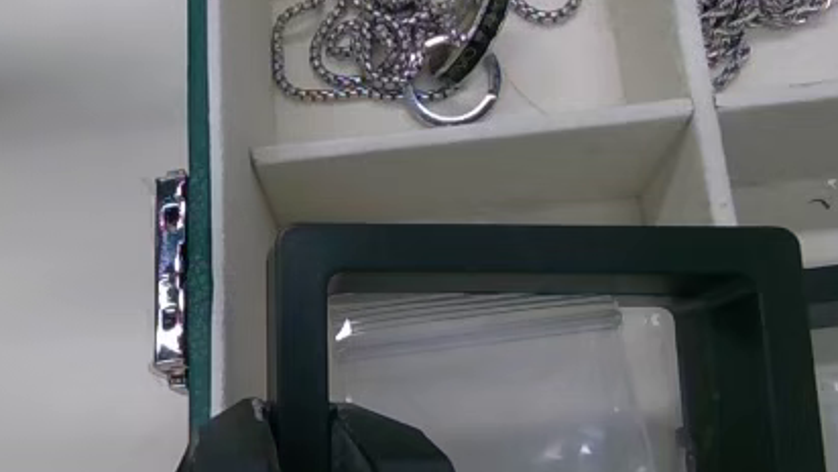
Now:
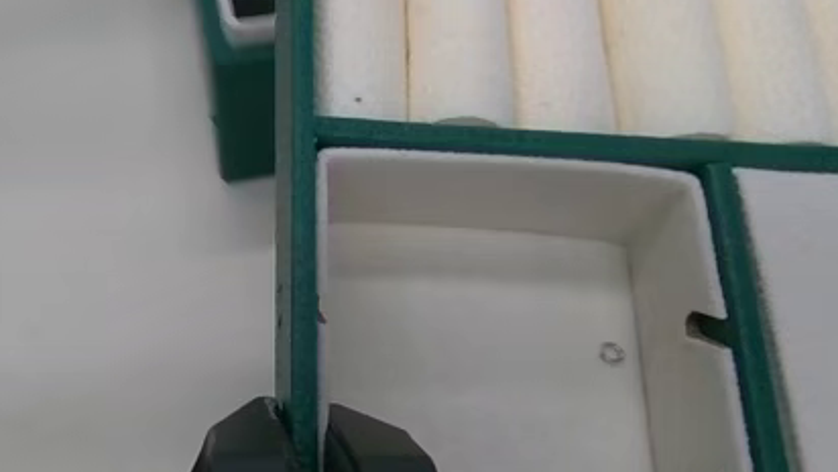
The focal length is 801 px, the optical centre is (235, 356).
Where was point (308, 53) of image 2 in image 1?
moved
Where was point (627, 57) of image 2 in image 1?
out of view
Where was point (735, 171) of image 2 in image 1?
moved
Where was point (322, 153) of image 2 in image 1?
moved
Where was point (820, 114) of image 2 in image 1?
out of view
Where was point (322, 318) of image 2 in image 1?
moved
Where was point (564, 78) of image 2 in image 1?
out of view
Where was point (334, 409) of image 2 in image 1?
on the gripper
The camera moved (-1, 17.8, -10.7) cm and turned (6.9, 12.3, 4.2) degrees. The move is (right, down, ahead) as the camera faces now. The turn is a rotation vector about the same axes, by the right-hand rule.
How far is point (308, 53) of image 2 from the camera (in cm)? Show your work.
Same point in image 1: it moved, so can't triangulate
Depth by eye ≈ 11.0 cm
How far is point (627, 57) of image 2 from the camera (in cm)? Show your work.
Same point in image 1: out of view, so can't triangulate
Depth by eye ≈ 11.7 cm
